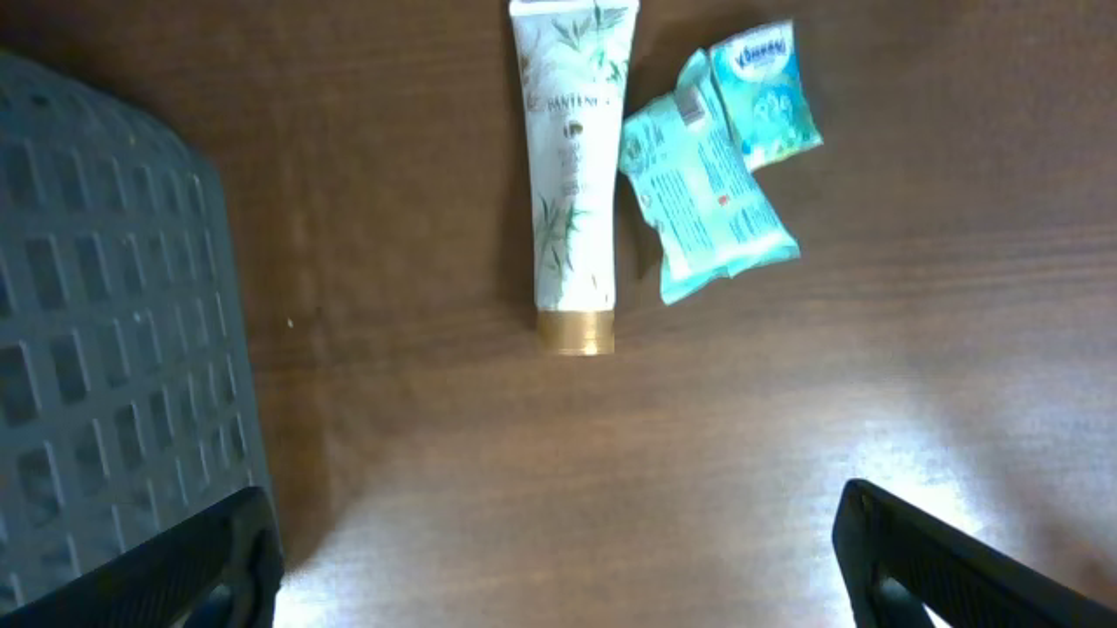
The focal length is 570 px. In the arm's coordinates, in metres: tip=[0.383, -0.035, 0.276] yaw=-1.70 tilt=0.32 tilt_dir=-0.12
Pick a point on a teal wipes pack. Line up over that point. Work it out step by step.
Teal wipes pack: at (707, 210)
Going straight down, the gripper lands at: (559, 319)
Error right in the image ≈ 0.085 m
Error up in the image ≈ 0.063 m
Image right, in the arm's axes = (cos(yaw), sin(yaw)) = (cos(-1.70), sin(-1.70)) = (-0.129, -0.992)
Image up, in the arm's axes = (-sin(yaw), cos(yaw)) = (0.992, -0.129)
Move = error right · image right + error up · image up = 0.085 · (-0.129, -0.992) + 0.063 · (0.992, -0.129) = (0.052, -0.092) m
New position = tip + move = (0.383, -0.035) + (0.052, -0.092) = (0.435, -0.127) m
Distance to move = √(0.052² + (-0.092)²) = 0.106 m
Lined up to begin with (within 0.02 m)? 0.106 ≥ 0.02, so no
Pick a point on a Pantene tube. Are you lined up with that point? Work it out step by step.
Pantene tube: at (571, 32)
Going straight down, the gripper lands at: (559, 319)
Error right in the image ≈ 0.005 m
Error up in the image ≈ 0.166 m
Image right, in the arm's axes = (cos(yaw), sin(yaw)) = (cos(-1.70), sin(-1.70)) = (-0.129, -0.992)
Image up, in the arm's axes = (-sin(yaw), cos(yaw)) = (0.992, -0.129)
Move = error right · image right + error up · image up = 0.005 · (-0.129, -0.992) + 0.166 · (0.992, -0.129) = (0.164, -0.026) m
New position = tip + move = (0.383, -0.035) + (0.164, -0.026) = (0.547, -0.061) m
Distance to move = √(0.164² + (-0.026)²) = 0.166 m
Lined up (within 0.02 m)? 0.166 ≥ 0.02, so no
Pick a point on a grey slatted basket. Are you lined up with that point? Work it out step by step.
Grey slatted basket: at (130, 426)
Going straight down, the gripper lands at: (559, 319)
Error right in the image ≈ -0.185 m
Error up in the image ≈ -0.036 m
Image right, in the arm's axes = (cos(yaw), sin(yaw)) = (cos(-1.70), sin(-1.70)) = (-0.129, -0.992)
Image up, in the arm's axes = (-sin(yaw), cos(yaw)) = (0.992, -0.129)
Move = error right · image right + error up · image up = -0.185 · (-0.129, -0.992) + (-0.036) · (0.992, -0.129) = (-0.012, 0.188) m
New position = tip + move = (0.383, -0.035) + (-0.012, 0.188) = (0.371, 0.153) m
Distance to move = √((-0.012)² + 0.188²) = 0.188 m
Lined up (within 0.02 m)? 0.188 ≥ 0.02, so no
